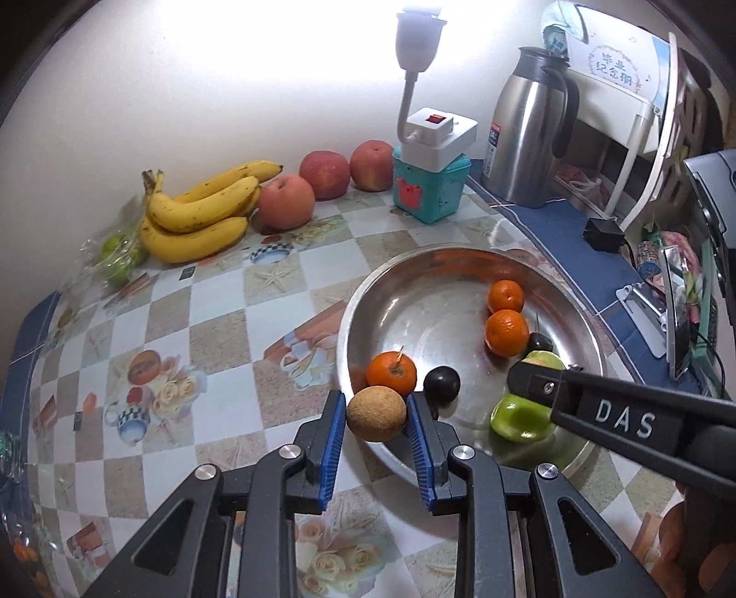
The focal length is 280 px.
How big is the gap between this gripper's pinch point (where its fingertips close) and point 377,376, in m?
0.063

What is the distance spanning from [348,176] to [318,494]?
0.390 m

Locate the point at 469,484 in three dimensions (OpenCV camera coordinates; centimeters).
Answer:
(2.6, 4.3, 6.4)

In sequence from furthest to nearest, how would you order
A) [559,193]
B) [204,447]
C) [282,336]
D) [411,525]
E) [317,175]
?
[559,193] → [317,175] → [282,336] → [204,447] → [411,525]

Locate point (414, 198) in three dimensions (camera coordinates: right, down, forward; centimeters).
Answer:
(5.1, -15.5, 32.1)

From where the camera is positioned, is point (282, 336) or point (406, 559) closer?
point (406, 559)

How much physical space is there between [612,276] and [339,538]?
45.2 centimetres

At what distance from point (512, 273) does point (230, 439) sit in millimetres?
301

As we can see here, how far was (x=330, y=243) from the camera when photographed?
31.3 centimetres

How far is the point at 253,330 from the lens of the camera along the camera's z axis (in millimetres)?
246

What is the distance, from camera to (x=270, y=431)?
0.196m

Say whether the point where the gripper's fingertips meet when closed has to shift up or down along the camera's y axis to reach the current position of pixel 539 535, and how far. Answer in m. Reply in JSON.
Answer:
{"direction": "down", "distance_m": 0.017}

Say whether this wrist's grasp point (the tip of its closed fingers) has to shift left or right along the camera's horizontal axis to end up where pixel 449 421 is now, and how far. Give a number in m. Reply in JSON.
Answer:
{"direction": "right", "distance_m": 0.059}

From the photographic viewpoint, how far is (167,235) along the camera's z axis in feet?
0.939

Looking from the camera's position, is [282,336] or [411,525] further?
[282,336]

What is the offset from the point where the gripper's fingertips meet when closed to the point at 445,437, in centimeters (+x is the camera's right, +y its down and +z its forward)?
(2.5, 0.3, -4.4)

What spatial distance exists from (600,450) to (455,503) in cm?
21.9

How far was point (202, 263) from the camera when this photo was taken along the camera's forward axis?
302mm

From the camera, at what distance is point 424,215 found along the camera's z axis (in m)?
0.329

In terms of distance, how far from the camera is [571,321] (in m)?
0.225

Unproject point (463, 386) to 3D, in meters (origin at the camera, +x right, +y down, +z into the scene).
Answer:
(0.074, 0.050, 0.217)

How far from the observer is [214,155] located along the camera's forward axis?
33.0 centimetres

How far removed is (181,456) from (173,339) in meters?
0.123

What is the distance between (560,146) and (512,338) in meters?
0.282

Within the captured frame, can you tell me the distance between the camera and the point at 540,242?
32.8 centimetres

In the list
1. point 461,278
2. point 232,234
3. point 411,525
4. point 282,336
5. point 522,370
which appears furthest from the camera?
point 232,234

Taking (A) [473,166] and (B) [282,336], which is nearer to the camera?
(B) [282,336]
